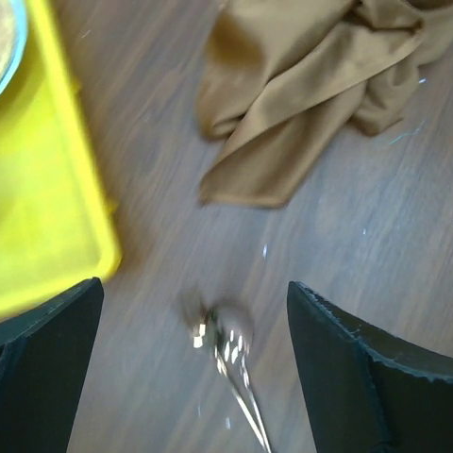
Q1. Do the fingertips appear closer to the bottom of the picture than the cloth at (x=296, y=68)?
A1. Yes.

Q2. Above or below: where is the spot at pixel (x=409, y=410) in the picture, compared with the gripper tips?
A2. Below.

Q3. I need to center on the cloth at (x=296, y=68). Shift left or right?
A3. Right.

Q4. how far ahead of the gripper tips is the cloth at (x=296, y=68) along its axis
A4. 20.9 centimeters.

